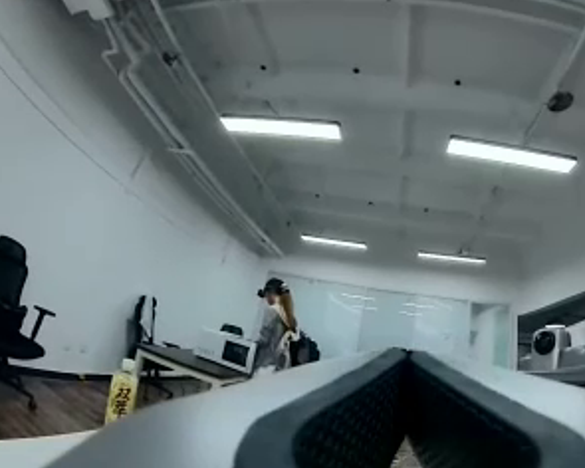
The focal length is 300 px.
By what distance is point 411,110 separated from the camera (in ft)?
9.710

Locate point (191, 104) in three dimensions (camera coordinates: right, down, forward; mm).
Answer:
(-1291, -1522, 3615)

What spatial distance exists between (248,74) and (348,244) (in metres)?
3.324

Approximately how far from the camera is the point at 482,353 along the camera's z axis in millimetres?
4939

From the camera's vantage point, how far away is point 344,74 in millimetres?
2894

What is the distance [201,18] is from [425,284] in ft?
18.135

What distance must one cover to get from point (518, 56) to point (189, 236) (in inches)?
183.71

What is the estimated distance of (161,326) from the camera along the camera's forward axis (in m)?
4.246

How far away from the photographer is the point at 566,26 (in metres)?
1.313

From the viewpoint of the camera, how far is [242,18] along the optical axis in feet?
8.578

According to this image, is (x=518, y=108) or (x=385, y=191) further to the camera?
(x=385, y=191)

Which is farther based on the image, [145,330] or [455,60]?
[145,330]

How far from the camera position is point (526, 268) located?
15.423ft

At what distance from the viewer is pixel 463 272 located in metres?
5.343

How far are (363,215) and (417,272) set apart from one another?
1.617 meters

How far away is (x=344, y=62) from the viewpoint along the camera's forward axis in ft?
8.988

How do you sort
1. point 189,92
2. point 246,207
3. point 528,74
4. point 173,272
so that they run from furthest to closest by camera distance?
point 246,207 > point 173,272 > point 189,92 > point 528,74

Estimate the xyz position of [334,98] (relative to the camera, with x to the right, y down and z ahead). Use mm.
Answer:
(399, -1524, 3190)

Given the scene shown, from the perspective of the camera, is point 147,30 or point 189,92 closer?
point 147,30

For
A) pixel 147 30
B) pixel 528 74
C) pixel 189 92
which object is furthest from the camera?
pixel 189 92

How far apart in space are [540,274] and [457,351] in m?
2.207

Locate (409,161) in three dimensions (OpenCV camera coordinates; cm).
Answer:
(157.6, -101.6, 385.7)

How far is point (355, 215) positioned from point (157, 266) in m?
3.391
